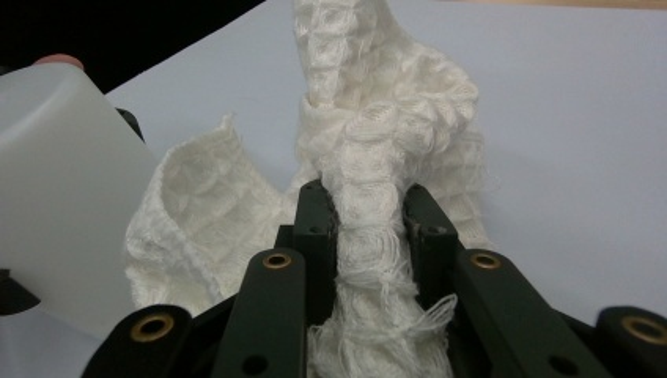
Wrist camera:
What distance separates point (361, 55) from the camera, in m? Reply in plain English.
Depth: 0.129 m.
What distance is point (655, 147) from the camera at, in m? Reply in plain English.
It's roughly 0.191 m from the lens.
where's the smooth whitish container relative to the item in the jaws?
to the left of it
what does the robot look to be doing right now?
It looks to be picking up or moving a piece of fabric with its gripper.
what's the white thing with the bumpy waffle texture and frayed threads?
It's a white waffle-weave cloth or towel.
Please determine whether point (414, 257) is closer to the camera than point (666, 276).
Yes.
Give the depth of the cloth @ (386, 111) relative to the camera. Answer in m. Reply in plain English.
Its depth is about 0.104 m.
